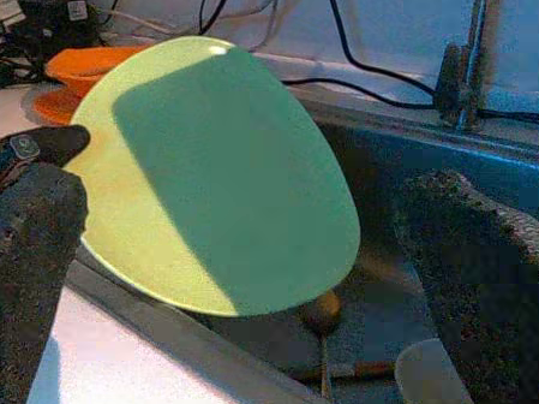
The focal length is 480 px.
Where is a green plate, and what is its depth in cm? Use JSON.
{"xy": [223, 209], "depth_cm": 36.5}
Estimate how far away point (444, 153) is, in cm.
47.8
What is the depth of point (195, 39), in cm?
41.7
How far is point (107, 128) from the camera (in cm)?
35.3
